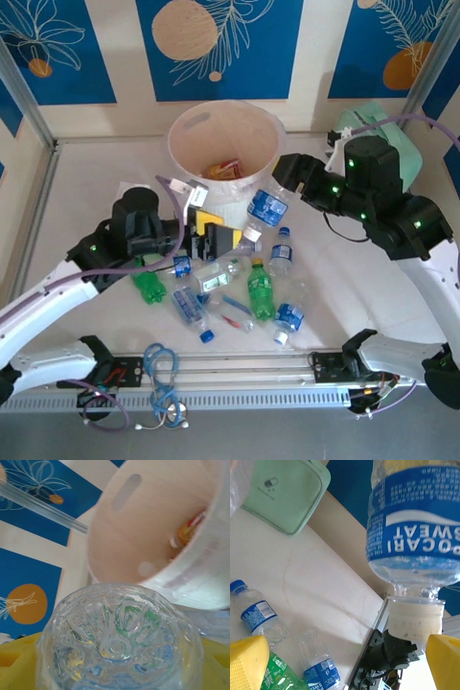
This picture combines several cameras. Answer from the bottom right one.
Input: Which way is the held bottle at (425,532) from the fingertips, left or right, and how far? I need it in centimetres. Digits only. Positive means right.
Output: 4.2
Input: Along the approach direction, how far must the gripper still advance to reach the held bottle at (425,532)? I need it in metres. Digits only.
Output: 0.031
